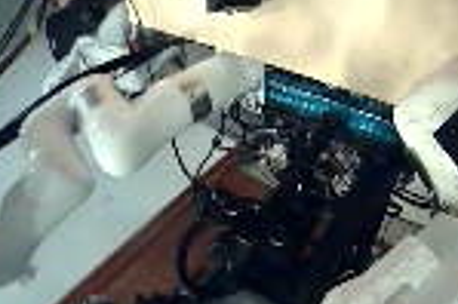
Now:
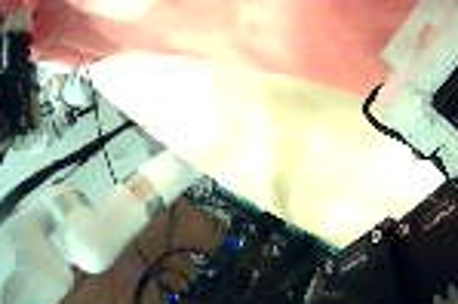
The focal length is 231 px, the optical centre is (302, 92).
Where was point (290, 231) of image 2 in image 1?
[357, 130]
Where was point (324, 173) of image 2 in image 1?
out of view
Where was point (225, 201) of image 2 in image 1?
[281, 115]
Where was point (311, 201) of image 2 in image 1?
[381, 37]
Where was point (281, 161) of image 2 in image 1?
out of view
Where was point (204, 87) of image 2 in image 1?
out of view
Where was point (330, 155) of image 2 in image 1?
out of view
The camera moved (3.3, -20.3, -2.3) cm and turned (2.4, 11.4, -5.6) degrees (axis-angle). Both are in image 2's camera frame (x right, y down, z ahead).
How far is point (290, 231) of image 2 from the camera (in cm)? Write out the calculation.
Same point in image 1: (357, 130)
Lens distortion: too large to triangulate
Depth by eye ≈ 44.5 cm
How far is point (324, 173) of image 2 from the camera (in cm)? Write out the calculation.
Same point in image 1: out of view, so can't triangulate
Depth by eye ≈ 28.0 cm
